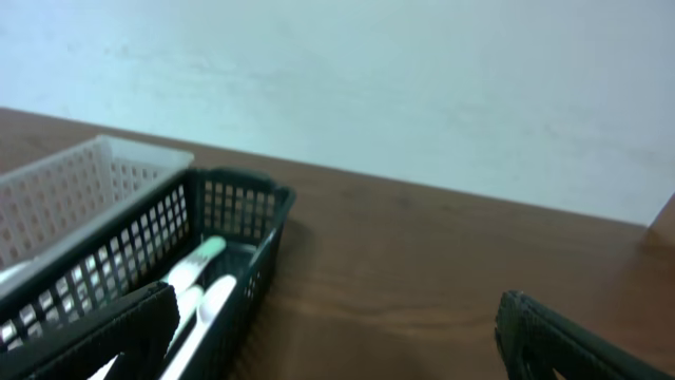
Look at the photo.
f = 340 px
With respect to the gripper tips, the lateral displacement of the dark basket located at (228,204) is 12 centimeters to the left.
The forward offset of the dark basket from the gripper's fingertips along the gripper's axis is 26 centimeters.
